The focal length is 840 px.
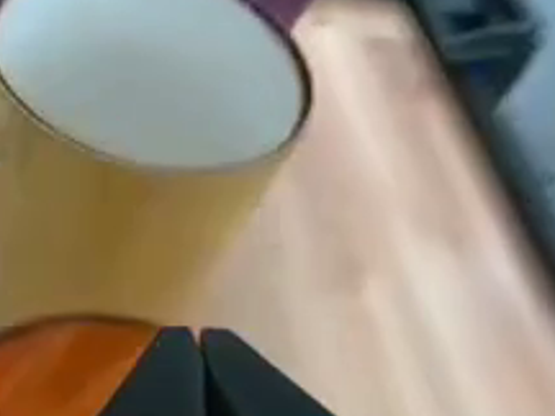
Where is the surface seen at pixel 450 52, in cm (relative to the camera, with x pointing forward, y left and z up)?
(78.1, -14.9, 13.8)

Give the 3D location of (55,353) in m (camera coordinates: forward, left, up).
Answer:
(0.165, 0.045, -0.030)

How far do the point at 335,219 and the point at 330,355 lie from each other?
117mm

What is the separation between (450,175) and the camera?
694 mm

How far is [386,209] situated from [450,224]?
52mm

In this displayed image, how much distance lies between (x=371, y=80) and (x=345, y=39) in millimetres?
53

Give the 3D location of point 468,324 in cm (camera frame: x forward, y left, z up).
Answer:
(59.3, -12.5, -7.9)

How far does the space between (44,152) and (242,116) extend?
56 millimetres

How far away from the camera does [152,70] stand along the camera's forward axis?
227 millimetres

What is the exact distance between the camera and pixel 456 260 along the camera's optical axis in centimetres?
62.9

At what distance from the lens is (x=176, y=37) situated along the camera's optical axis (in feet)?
0.789

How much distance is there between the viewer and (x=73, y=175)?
0.200 m

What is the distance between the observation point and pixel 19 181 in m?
0.206

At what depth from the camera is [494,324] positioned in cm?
60.3

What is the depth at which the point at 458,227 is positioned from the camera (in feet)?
2.152

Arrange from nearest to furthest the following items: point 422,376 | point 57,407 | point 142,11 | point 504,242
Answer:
point 57,407 < point 142,11 < point 422,376 < point 504,242

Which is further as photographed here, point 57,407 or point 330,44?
point 330,44

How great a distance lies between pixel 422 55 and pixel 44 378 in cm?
67.8

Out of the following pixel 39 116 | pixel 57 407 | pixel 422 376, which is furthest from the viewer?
pixel 422 376

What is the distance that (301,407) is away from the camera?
0.083 meters

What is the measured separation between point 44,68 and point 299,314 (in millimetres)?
353
